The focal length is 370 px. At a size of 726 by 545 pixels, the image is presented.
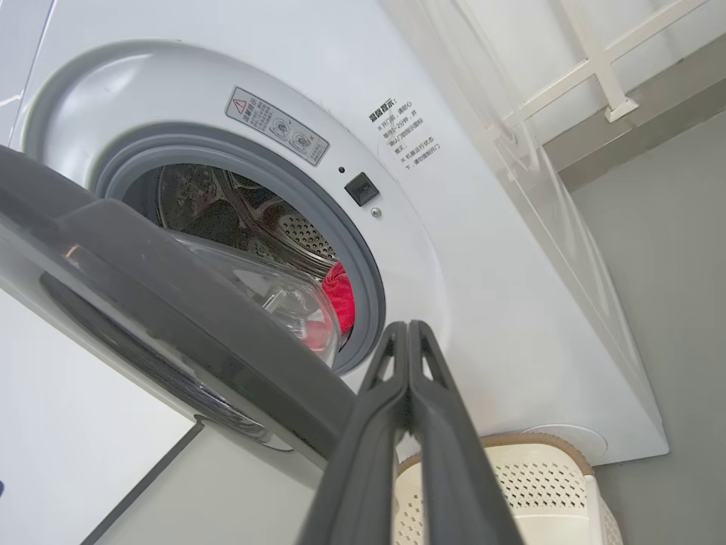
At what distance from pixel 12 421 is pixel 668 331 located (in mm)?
2205

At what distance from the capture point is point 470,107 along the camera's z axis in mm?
268

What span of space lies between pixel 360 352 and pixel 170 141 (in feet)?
0.90

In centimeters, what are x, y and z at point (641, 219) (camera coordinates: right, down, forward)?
(56.9, -11.0, 71.4)

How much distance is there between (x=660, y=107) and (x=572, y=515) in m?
0.94

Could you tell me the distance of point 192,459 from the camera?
1.51 m

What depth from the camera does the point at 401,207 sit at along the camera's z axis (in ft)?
1.01

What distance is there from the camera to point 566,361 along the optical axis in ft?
1.08

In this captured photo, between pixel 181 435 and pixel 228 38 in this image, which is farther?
pixel 181 435

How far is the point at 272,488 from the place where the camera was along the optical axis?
0.95 m

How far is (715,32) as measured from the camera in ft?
2.85

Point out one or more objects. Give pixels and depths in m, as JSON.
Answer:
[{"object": "washing machine", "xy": [488, 250], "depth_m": 0.288}]

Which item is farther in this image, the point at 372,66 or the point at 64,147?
the point at 64,147

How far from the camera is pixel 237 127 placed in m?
0.31

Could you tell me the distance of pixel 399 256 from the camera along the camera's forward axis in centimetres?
33.7

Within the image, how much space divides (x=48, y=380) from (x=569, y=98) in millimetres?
2139

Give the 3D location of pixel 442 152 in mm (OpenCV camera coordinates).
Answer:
(54, -82, 257)

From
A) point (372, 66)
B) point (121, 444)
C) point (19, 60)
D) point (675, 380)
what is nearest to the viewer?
point (372, 66)
